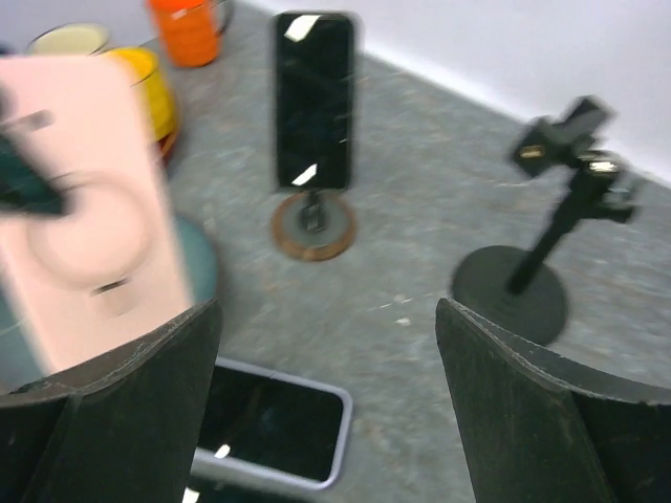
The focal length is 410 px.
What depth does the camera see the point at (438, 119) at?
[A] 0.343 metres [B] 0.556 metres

[B] 0.556 metres

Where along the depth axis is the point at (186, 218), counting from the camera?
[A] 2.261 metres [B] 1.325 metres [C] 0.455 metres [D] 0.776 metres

[C] 0.455 metres

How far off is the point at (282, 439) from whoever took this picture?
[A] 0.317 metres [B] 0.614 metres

[A] 0.317 metres

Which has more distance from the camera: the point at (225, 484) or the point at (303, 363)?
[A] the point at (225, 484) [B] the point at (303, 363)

[B] the point at (303, 363)

